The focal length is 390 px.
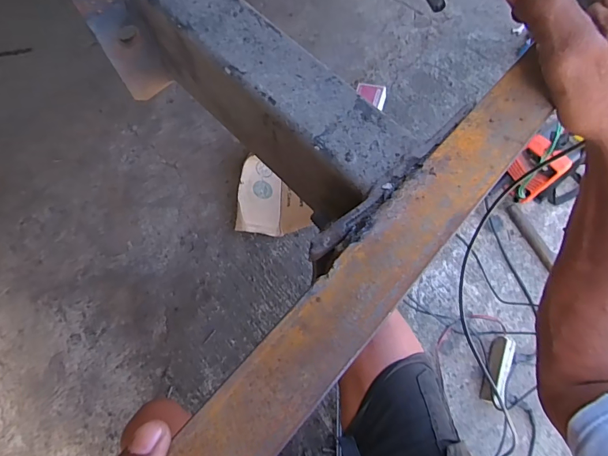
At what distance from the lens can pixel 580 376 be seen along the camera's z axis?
33.3 cm

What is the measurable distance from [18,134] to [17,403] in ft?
2.23

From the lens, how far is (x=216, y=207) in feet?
3.19

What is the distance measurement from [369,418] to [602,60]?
0.52 meters

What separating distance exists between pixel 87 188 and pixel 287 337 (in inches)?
38.48

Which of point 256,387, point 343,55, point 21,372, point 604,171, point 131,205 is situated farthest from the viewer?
point 343,55

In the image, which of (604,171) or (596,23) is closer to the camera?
(596,23)

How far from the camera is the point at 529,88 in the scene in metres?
0.23

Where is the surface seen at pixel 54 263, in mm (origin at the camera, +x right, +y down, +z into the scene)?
(-575, 81, 910)

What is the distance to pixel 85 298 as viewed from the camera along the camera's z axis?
874 millimetres

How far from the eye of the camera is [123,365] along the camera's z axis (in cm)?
82.2

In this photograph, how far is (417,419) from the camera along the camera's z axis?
0.55 metres

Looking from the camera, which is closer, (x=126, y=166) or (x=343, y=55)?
(x=126, y=166)

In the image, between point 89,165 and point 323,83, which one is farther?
point 89,165

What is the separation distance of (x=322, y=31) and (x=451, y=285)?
0.85 meters

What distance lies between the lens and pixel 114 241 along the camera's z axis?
36.61 inches

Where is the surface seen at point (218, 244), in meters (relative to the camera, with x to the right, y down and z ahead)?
(-0.203, 0.039, 0.933)

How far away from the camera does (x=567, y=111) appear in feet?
0.74

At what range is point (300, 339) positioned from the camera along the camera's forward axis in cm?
17.7

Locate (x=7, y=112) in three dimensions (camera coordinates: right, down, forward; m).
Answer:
(-0.805, -0.314, 1.075)

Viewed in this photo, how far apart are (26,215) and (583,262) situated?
110.3 centimetres

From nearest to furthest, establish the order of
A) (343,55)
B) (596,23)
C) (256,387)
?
(256,387)
(596,23)
(343,55)

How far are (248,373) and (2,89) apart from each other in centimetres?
131.5
